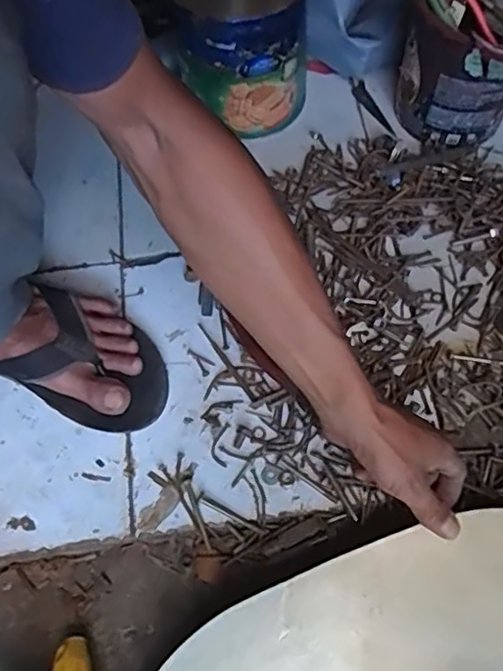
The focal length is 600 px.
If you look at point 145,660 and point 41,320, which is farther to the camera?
point 41,320

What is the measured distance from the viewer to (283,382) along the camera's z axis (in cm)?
57.1

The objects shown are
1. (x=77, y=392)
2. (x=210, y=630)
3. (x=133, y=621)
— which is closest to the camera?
(x=210, y=630)

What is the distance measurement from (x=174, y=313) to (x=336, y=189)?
232 mm

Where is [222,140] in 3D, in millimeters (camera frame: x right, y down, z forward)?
(-18, -125, 392)

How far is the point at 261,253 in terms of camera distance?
0.401m

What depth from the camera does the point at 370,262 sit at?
629mm

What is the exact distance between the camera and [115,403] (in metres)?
0.563

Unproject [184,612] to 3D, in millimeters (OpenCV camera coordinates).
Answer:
(-58, 240, 511)

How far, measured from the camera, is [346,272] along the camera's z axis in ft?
2.077

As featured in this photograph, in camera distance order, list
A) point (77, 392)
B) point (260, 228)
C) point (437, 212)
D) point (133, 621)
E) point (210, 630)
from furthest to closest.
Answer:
point (437, 212) > point (77, 392) > point (133, 621) > point (210, 630) > point (260, 228)

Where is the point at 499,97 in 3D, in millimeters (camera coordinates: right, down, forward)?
(261, -250, 633)

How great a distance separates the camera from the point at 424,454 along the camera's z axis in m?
0.440

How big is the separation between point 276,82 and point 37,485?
0.479 m

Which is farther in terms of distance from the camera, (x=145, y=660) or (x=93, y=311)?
(x=93, y=311)

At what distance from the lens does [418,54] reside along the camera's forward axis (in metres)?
0.629

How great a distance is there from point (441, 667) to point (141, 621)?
0.250 meters

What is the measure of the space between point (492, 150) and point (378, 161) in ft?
0.454

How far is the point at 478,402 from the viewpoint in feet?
1.844

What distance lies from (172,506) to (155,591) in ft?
0.243

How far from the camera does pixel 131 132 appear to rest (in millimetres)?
387

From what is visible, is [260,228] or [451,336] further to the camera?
[451,336]

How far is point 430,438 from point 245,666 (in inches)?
8.84
